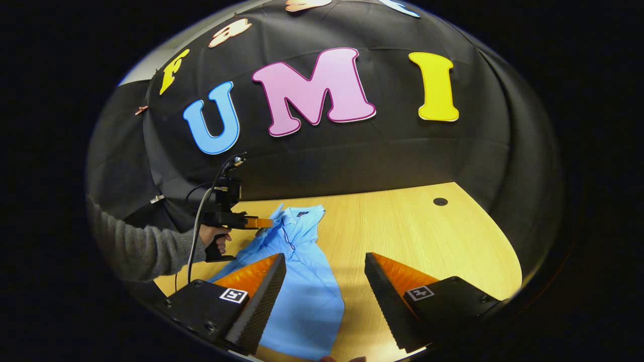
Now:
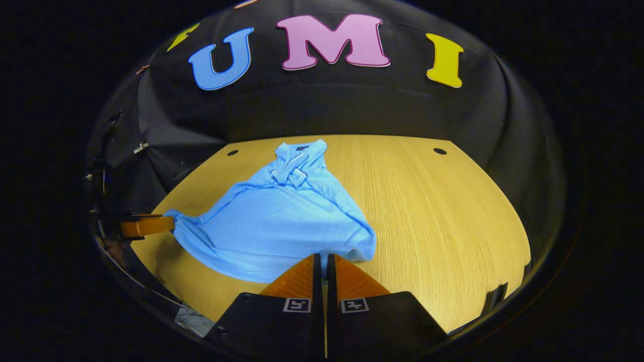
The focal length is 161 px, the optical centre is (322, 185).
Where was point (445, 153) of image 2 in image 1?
[445, 202]
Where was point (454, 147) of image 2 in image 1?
[458, 190]
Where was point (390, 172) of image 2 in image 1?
[379, 242]
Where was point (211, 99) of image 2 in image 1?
[213, 162]
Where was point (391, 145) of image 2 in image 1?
[387, 203]
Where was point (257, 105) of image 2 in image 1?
[256, 170]
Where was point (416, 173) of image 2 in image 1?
[406, 240]
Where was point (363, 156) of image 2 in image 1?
[356, 223]
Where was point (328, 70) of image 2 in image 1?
[313, 133]
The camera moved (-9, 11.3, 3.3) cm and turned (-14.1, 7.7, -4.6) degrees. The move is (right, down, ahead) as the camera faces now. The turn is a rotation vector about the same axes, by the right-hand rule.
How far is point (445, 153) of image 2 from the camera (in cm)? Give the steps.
Same point in image 1: (445, 202)
Lens distortion: too large to triangulate
Depth by eye ≈ 43.4 cm
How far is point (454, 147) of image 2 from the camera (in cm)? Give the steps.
Same point in image 1: (458, 190)
Lens distortion: too large to triangulate
Depth by eye ≈ 46.7 cm
